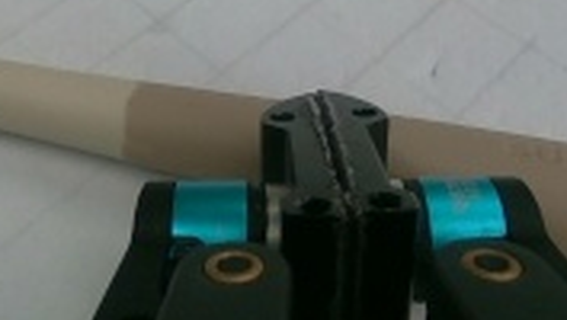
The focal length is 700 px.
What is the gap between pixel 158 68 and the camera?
0.136 meters

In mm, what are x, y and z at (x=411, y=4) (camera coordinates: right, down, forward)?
(27, -32, 146)

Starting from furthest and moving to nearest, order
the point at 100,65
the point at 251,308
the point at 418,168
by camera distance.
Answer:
the point at 100,65 → the point at 418,168 → the point at 251,308

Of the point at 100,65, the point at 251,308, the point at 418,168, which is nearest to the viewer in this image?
the point at 251,308

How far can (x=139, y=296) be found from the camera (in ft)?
0.239

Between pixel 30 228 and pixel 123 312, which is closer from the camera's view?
pixel 123 312

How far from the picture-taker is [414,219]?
0.075m

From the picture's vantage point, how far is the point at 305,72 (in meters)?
0.136

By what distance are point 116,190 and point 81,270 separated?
0.014 meters

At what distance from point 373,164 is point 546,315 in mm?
27

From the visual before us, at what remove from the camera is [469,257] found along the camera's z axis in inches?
2.76

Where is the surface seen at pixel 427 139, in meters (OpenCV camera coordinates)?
(0.021, -0.003, 0.102)

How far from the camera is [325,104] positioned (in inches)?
3.71

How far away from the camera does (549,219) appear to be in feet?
0.313

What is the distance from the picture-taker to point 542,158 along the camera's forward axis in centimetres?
9.9

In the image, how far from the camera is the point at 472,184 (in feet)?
0.264

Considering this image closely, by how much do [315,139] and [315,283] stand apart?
2.0cm

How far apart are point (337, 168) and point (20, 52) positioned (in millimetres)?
84

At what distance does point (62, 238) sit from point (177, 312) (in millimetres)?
62

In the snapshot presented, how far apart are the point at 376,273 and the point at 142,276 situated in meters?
0.025

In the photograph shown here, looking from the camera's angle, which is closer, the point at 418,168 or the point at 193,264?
the point at 193,264

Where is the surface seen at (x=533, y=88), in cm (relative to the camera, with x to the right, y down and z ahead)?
(4.8, -1.4, 13.5)

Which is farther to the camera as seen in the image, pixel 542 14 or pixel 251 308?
pixel 542 14
